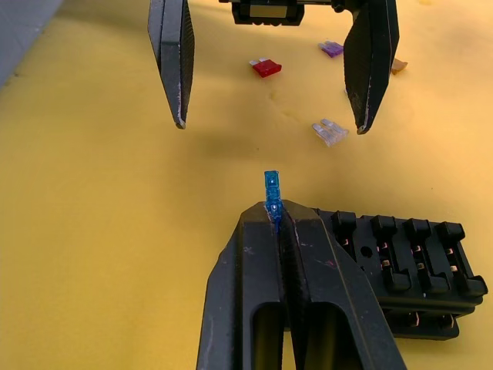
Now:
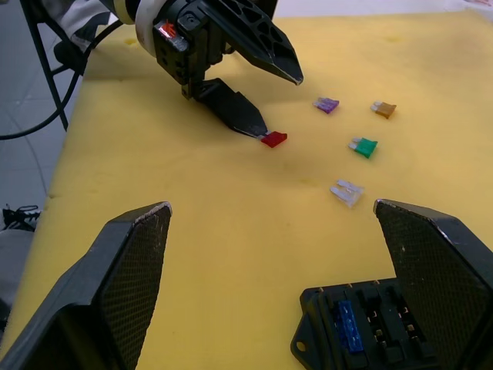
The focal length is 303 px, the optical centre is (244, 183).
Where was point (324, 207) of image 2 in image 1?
[301, 141]
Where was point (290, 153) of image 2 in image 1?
[280, 84]
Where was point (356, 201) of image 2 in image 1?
[337, 142]
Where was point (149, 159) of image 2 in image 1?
[128, 62]
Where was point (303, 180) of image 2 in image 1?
[287, 112]
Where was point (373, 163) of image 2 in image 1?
hidden
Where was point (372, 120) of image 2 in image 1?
hidden
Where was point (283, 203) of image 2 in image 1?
[258, 128]
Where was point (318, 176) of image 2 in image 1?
[303, 112]
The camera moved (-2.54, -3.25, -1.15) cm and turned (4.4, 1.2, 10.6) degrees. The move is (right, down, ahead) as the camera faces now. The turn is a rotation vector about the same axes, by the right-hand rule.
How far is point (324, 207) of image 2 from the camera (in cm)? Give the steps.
In image 1: (301, 141)
Lens distortion: small
With the camera's turn undone = (301, 141) rotated by (-4.4, -1.2, -10.6) degrees = (288, 155)
Shift in y = 155 - 207 = -52 px
Pixels from centre = 155 - 183 = -28 px
Depth = (focal length * move down - pixels from centre * move ahead) / shift = (303 * (-3.25) - (-28) * (-1.15)) / (-52) = (-984.75 - 32.2) / (-52) = -1016.95 / (-52) = 19.6 cm
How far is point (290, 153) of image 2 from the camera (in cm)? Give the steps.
In image 1: (280, 84)
Lens distortion: small
With the camera's turn undone = (280, 84) rotated by (-4.4, -1.2, -10.6) degrees = (257, 105)
Shift in y = 105 - 153 = -48 px
Pixels from centre = 105 - 183 = -78 px
Depth = (focal length * move down - pixels from centre * move ahead) / shift = (303 * (-3.25) - (-78) * (-1.15)) / (-48) = (-984.75 - 89.7) / (-48) = -1074.45 / (-48) = 22.4 cm
